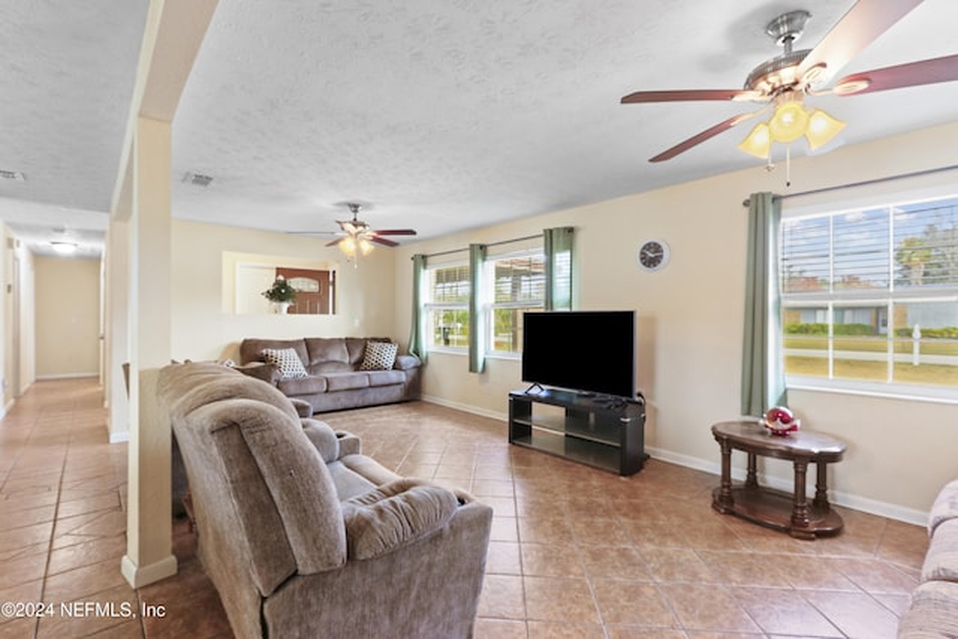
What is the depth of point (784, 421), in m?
2.801
